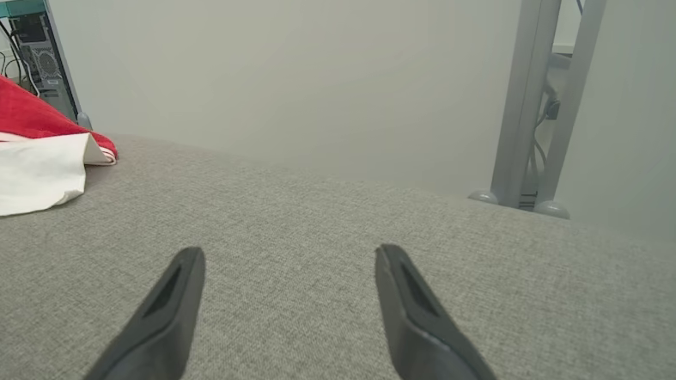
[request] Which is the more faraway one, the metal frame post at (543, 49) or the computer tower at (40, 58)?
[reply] The computer tower
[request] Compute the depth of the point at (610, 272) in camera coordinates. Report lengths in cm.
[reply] Approximately 19.8 centimetres
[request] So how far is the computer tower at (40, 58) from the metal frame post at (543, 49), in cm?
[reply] Approximately 150.4 centimetres
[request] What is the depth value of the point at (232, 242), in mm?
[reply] Approximately 212 millimetres
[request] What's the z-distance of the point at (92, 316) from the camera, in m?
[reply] Approximately 0.158 metres
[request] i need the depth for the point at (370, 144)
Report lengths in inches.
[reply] Approximately 24.0 inches
